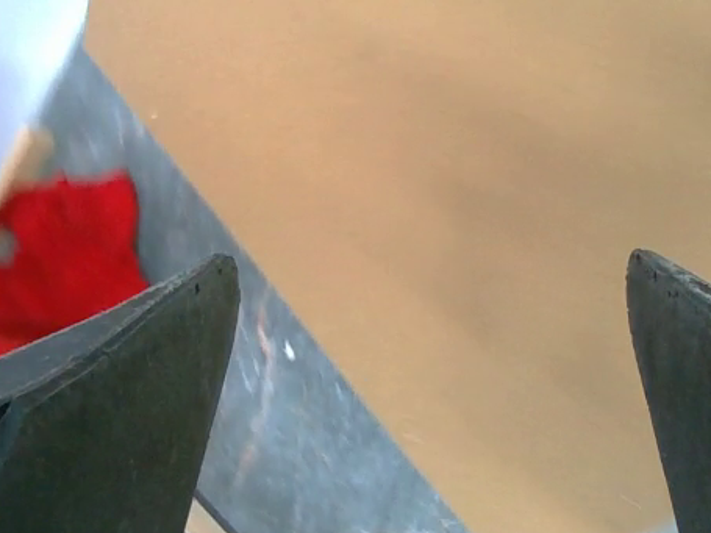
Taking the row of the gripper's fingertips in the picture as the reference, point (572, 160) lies above it.
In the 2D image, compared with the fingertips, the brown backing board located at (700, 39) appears higher.
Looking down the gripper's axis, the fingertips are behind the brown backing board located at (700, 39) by 6.6 centimetres.
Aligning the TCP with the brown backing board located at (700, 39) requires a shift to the right.
